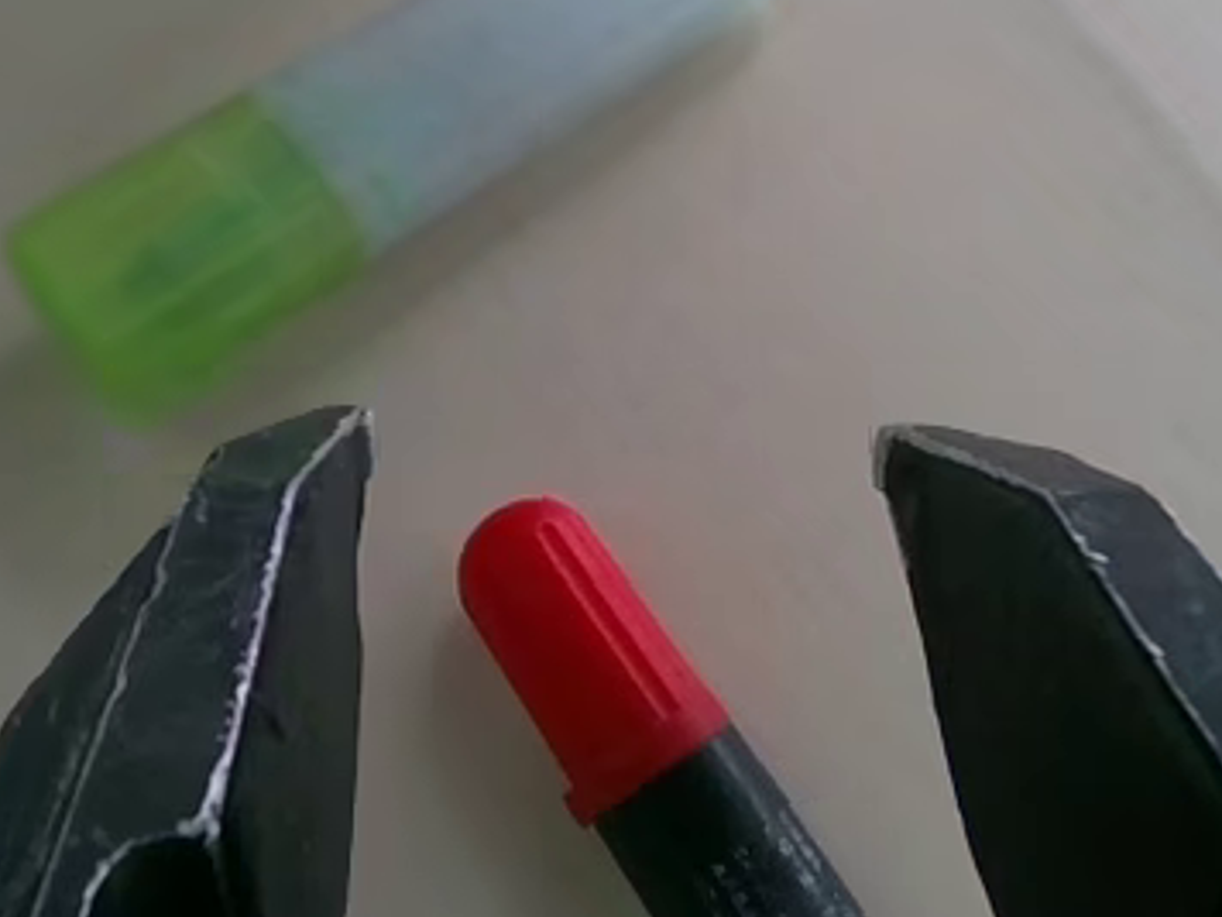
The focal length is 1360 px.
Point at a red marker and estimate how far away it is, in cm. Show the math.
Location: (633, 722)
Opposite edges: (618, 861), (759, 763)
Span in the image = √((759 - 618)² + (861 - 763)²) = 172 px
Real span ≈ 1.6 cm
Depth = focal length × real span / span in the image = 1360 × 1.6 / 172 = 12.7 cm
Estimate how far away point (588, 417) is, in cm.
15.1
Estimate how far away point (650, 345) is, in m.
0.16
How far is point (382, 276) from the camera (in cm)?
15.5
